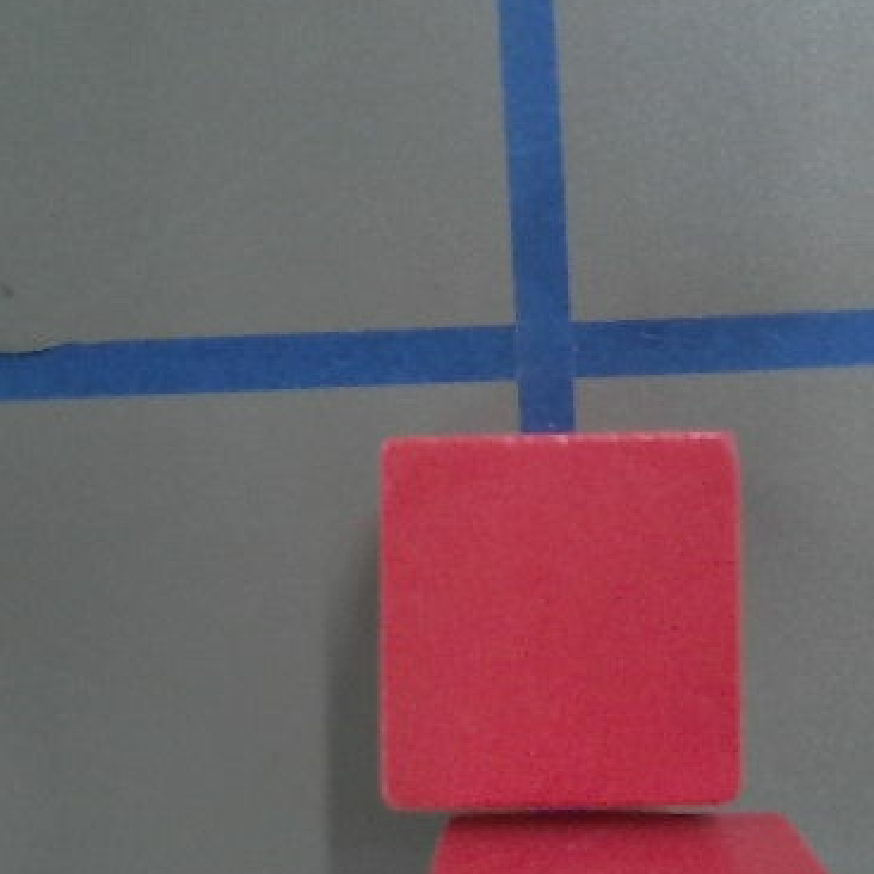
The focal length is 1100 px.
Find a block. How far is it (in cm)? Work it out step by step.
Location: (559, 567)
Opposite edges: (559, 435), (559, 808)
Span in pixels = 808 - 435 = 373 px
True span ≈ 5.2 cm
Distance = focal length × true span / span in pixels = 1100 × 5.2 / 373 = 15.3 cm
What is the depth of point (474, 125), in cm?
19.9
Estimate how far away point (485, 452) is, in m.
0.152
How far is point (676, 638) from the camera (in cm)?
15.2
